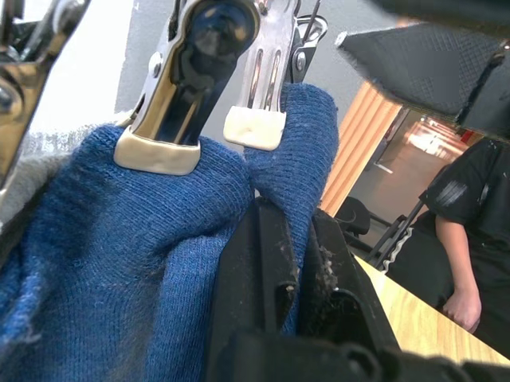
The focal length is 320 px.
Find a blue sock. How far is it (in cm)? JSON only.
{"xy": [82, 278], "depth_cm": 8.1}
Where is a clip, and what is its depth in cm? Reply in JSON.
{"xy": [205, 35], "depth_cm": 6.9}
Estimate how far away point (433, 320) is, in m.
0.460
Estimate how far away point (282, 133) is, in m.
0.086
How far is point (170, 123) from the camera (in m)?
0.080
